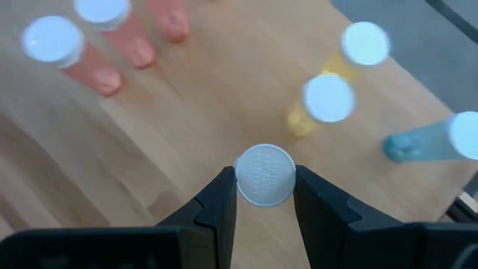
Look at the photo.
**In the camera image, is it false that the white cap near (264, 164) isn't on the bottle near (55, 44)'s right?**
Yes

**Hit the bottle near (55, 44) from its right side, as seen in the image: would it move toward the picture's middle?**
No

